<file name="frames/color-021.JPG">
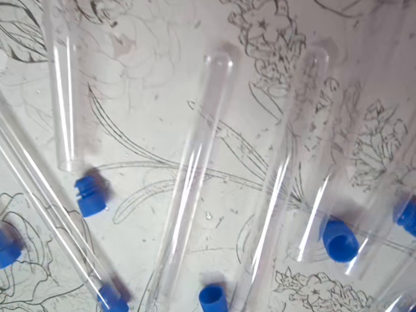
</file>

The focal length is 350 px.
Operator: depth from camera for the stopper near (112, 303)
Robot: 21.2 cm.
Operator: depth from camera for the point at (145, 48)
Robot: 18.2 cm.
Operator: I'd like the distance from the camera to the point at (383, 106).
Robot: 18.7 cm.
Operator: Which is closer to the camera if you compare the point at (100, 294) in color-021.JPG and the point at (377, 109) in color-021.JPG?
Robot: The point at (377, 109) in color-021.JPG.
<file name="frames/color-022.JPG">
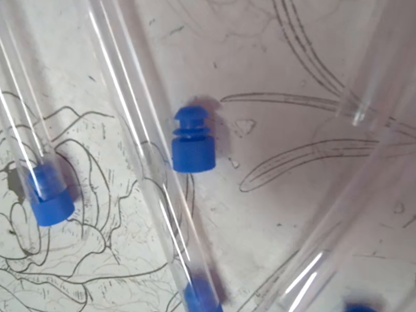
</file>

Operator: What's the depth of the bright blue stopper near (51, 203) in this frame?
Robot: 12.7 cm.
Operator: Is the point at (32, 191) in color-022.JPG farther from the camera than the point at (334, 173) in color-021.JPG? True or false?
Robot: False.
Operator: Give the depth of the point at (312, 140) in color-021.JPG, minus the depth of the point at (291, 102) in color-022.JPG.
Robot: 6.4 cm.
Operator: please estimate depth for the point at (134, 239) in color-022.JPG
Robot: 14.8 cm.
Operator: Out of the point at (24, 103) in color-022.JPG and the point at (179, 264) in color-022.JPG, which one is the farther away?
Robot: The point at (179, 264) in color-022.JPG.
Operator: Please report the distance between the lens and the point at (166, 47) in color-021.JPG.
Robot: 18.1 cm.
